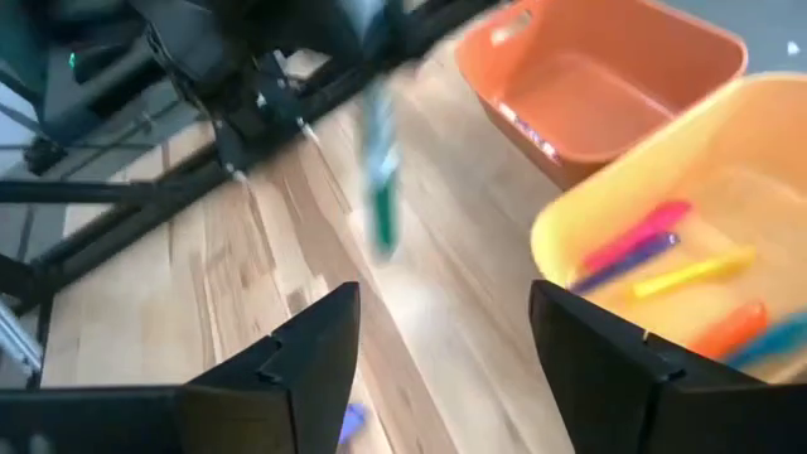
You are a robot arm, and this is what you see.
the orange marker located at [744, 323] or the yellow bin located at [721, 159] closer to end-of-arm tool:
The orange marker.
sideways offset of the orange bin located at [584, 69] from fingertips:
Right 16.7 cm.
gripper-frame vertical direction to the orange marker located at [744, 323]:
Down.
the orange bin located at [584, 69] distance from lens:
41.6 cm.
